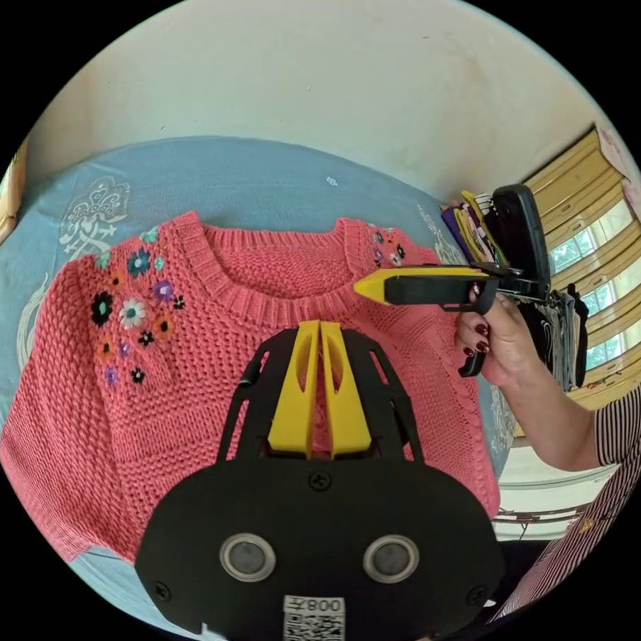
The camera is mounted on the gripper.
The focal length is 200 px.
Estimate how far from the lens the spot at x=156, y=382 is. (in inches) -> 4.6 in.
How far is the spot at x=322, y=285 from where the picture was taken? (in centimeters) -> 22.4 cm.
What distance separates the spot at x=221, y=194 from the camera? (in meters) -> 0.211 m.
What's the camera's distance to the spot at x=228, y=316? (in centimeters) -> 16.1 cm.
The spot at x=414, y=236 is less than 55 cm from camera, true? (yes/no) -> Yes.
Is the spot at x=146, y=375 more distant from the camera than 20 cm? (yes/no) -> No.
